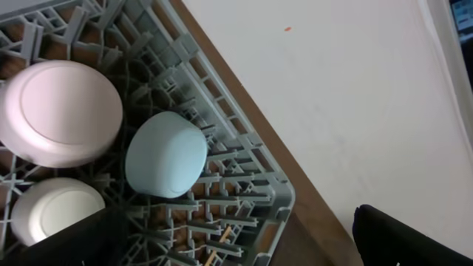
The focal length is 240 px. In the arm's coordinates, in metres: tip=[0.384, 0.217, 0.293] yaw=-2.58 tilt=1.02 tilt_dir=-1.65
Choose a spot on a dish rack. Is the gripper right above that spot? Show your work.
Dish rack: at (216, 226)
Where the gripper would land: (74, 208)
Error right in the image ≈ 0.175 m
Error up in the image ≈ -0.024 m
Image right, in the arm's axes = (cos(yaw), sin(yaw)) = (cos(-2.58), sin(-2.58)) = (-0.846, -0.533)
Image up, in the arm's axes = (-sin(yaw), cos(yaw)) = (0.533, -0.846)
Move = error right × image right + error up × image up = 0.175 × (-0.846, -0.533) + (-0.024) × (0.533, -0.846) = (-0.161, -0.073) m
Goal = tip + move = (0.384, 0.217) + (-0.161, -0.073) = (0.223, 0.144) m
Length of the move = √((-0.161)² + (-0.073)²) = 0.177 m
Lined up (within 0.02 m)? 0.177 ≥ 0.02, so no
